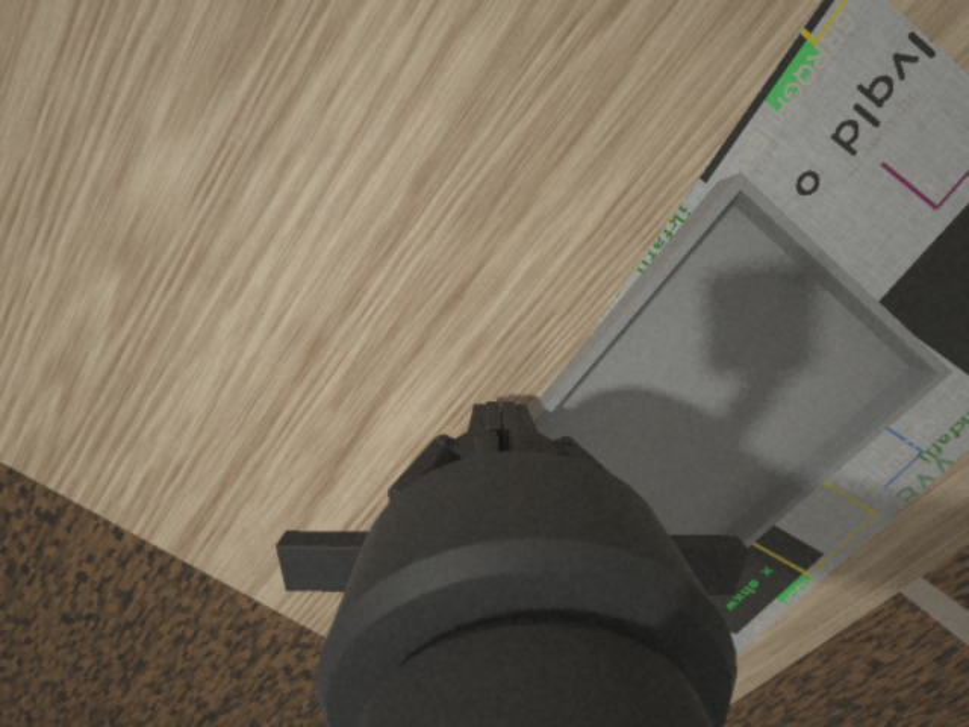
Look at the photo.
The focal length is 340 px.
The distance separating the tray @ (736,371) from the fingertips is 121 mm.
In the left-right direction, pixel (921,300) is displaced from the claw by 201 mm right.
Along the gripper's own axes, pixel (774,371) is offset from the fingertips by 137 mm right, 22 mm up and 13 mm forward.
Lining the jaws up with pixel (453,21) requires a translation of 19 mm left and 164 mm up.
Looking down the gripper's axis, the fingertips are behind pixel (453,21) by 26 mm.
